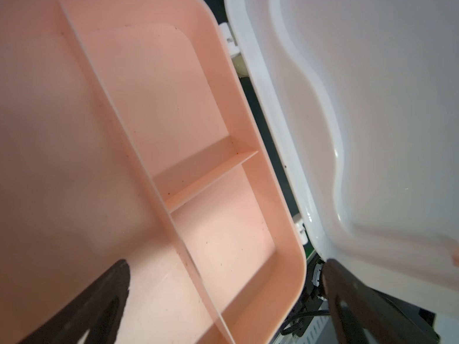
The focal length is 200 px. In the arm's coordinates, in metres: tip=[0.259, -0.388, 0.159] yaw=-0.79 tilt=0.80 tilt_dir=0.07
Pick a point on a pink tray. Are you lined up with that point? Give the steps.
Pink tray: pixel (108, 159)
Where the gripper would land if it went straight down: (190, 251)
Offset right in the image ≈ -0.050 m
Offset up in the image ≈ 0.054 m
Image right, in the arm's axes = (cos(yaw), sin(yaw)) = (cos(-0.79), sin(-0.79)) = (0.704, -0.710)
Image up, in the arm's axes = (-sin(yaw), cos(yaw)) = (0.710, 0.704)
Move = offset right × image right + offset up × image up = -0.050 × (0.704, -0.710) + 0.054 × (0.710, 0.704) = (0.003, 0.074) m
Target = tip + move = (0.259, -0.388) + (0.003, 0.074) = (0.262, -0.314) m
Distance to move = √(0.003² + 0.074²) = 0.074 m
Lined up (within 0.02 m)? 0.074 ≥ 0.02, so no
